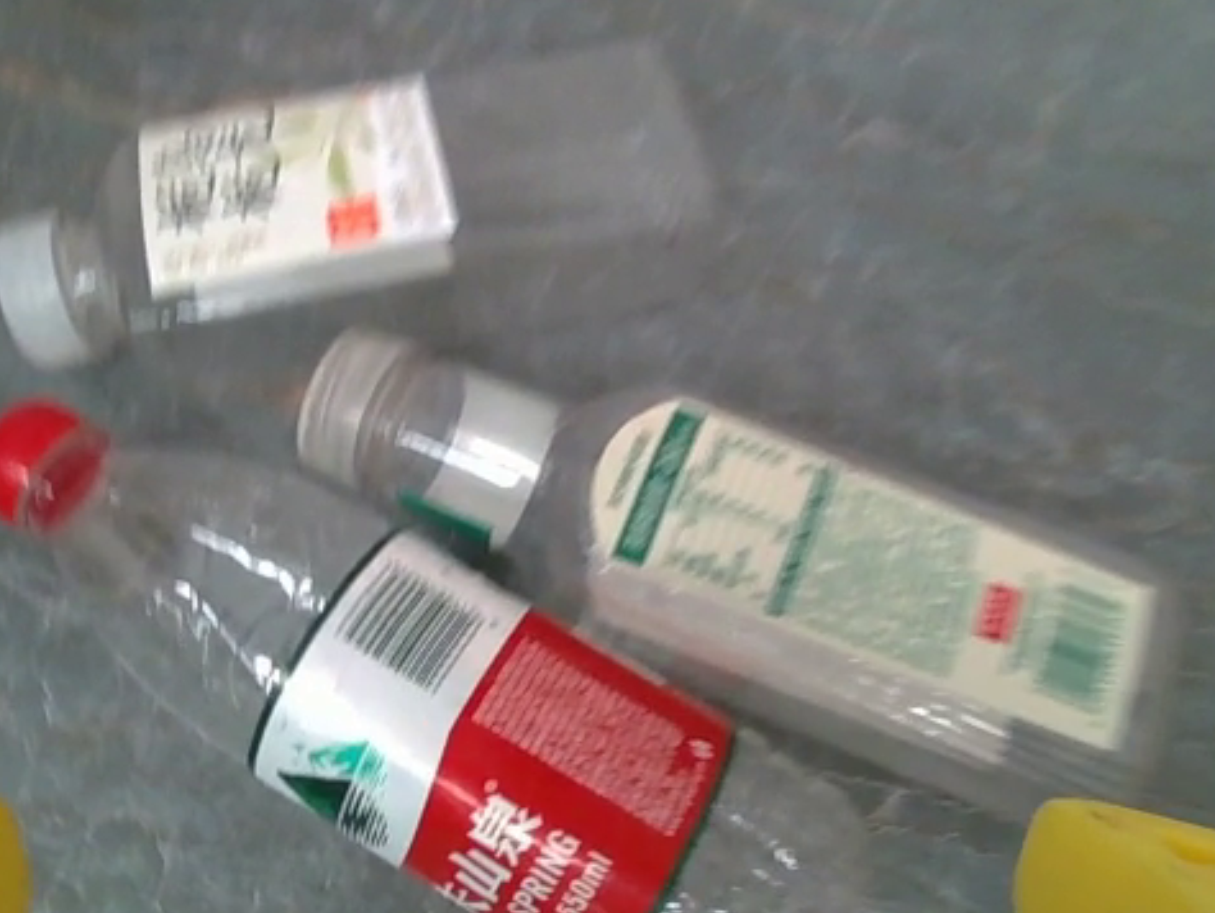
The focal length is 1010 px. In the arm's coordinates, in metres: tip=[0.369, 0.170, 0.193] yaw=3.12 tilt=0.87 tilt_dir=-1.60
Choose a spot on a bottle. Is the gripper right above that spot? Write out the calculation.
Bottle: pixel (877, 614)
Where the gripper would land: (519, 884)
Gap right in the picture ≈ 0.076 m
Gap up in the picture ≈ 0.052 m
Picture right, in the arm's axes = (cos(yaw), sin(yaw)) = (cos(3.12), sin(3.12)) = (-1.000, 0.022)
Picture up, in the arm's axes = (-sin(yaw), cos(yaw)) = (-0.022, -1.000)
Move = gap right · picture right + gap up · picture up = 0.076 · (-1.000, 0.022) + 0.052 · (-0.022, -1.000) = (-0.077, -0.050) m
Target = tip + move = (0.369, 0.170) + (-0.077, -0.050) = (0.292, 0.120) m
Distance to move = √((-0.077)² + (-0.050)²) = 0.092 m
Lined up (within 0.02 m)? 0.092 ≥ 0.02, so no
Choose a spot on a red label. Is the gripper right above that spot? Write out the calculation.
Red label: pixel (570, 798)
Where the gripper would land: (519, 884)
Gap right in the picture ≈ 0.011 m
Gap up in the picture ≈ 0.015 m
Picture right, in the arm's axes = (cos(yaw), sin(yaw)) = (cos(3.12), sin(3.12)) = (-1.000, 0.022)
Picture up, in the arm's axes = (-sin(yaw), cos(yaw)) = (-0.022, -1.000)
Move = gap right · picture right + gap up · picture up = 0.011 · (-1.000, 0.022) + 0.015 · (-0.022, -1.000) = (-0.011, -0.015) m
Target = tip + move = (0.369, 0.170) + (-0.011, -0.015) = (0.358, 0.155) m
Distance to move = √((-0.011)² + (-0.015)²) = 0.019 m
Lined up (within 0.02 m)? 0.019 < 0.02, so yes
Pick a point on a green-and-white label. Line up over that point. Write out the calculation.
Green-and-white label: pixel (719, 506)
Where the gripper would land: (519, 884)
Gap right in the picture ≈ 0.044 m
Gap up in the picture ≈ 0.076 m
Picture right, in the arm's axes = (cos(yaw), sin(yaw)) = (cos(3.12), sin(3.12)) = (-1.000, 0.022)
Picture up, in the arm's axes = (-sin(yaw), cos(yaw)) = (-0.022, -1.000)
Move = gap right · picture right + gap up · picture up = 0.044 · (-1.000, 0.022) + 0.076 · (-0.022, -1.000) = (-0.046, -0.075) m
Target = tip + move = (0.369, 0.170) + (-0.046, -0.075) = (0.323, 0.095) m
Distance to move = √((-0.046)² + (-0.075)²) = 0.088 m
Lined up before the move (within 0.02 m)? 0.088 ≥ 0.02, so no
